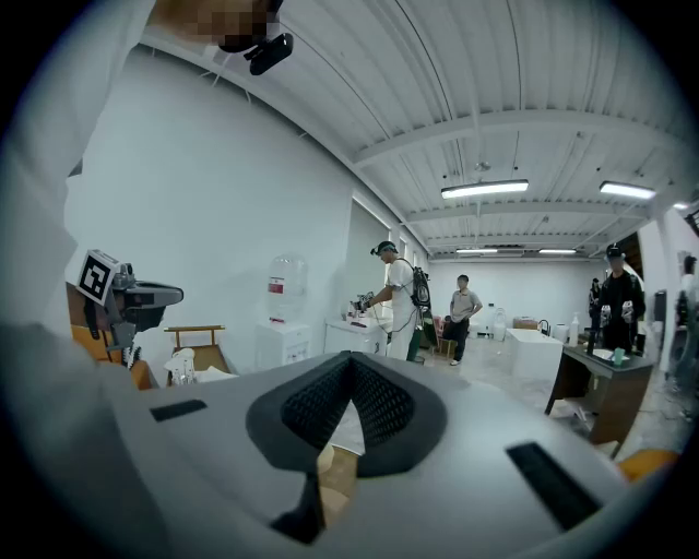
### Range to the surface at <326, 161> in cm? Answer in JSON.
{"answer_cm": 192}

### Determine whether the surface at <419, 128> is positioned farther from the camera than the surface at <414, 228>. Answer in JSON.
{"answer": false}

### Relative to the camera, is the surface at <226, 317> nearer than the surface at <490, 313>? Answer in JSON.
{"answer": true}

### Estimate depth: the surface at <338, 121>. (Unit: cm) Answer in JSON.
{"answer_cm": 155}

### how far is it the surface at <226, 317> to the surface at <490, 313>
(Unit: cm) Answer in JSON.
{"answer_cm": 632}

